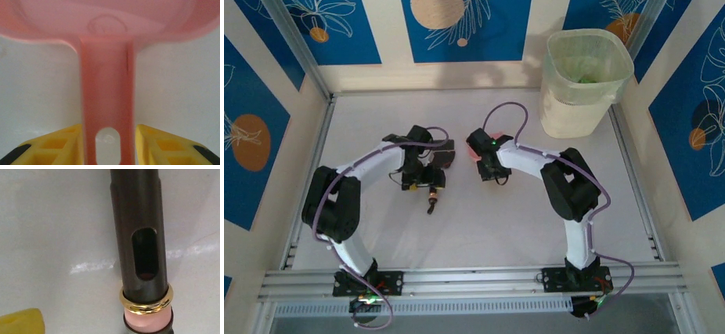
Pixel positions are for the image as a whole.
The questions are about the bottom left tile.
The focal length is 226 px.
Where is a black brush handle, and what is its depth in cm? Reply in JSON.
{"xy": [136, 213], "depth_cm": 9.5}
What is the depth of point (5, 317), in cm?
8.3
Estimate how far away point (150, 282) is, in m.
0.10
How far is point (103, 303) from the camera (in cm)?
14.0
